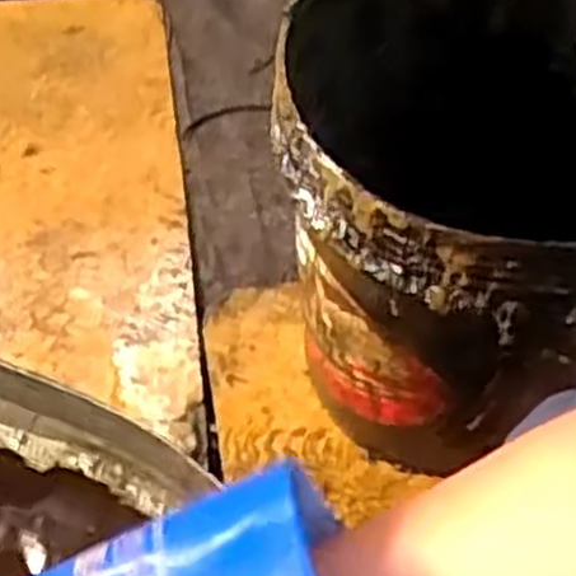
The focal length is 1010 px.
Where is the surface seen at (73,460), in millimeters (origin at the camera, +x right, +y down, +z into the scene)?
(-104, 84, 504)

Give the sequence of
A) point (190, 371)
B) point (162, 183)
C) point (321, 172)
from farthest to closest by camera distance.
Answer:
point (162, 183), point (190, 371), point (321, 172)

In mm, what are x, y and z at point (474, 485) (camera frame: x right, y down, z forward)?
(57, 60, 308)

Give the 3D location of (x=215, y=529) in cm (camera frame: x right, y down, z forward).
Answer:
(-2.1, 7.0, 29.6)

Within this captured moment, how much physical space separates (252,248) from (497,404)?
310mm

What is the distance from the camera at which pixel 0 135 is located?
3.371 feet

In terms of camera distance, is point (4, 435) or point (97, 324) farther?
point (97, 324)

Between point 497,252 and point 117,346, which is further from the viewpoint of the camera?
point 117,346

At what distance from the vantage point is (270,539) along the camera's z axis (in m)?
0.281

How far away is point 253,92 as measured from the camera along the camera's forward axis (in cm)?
98.1

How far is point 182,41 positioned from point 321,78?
0.419 metres

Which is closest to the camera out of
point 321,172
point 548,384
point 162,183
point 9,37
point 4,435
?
point 4,435

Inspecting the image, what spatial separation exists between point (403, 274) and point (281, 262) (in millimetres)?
344

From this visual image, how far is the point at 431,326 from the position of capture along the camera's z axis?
610 millimetres

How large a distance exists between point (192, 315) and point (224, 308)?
28 millimetres

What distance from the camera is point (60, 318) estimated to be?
2.949 ft

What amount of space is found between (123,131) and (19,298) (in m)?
0.204

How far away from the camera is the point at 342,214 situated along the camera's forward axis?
0.568 metres

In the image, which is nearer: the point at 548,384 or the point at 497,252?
the point at 497,252

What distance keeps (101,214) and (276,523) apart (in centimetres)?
69.1

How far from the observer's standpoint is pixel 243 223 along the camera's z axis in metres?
0.931

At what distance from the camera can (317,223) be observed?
0.603m

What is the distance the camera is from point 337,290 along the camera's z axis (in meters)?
0.651
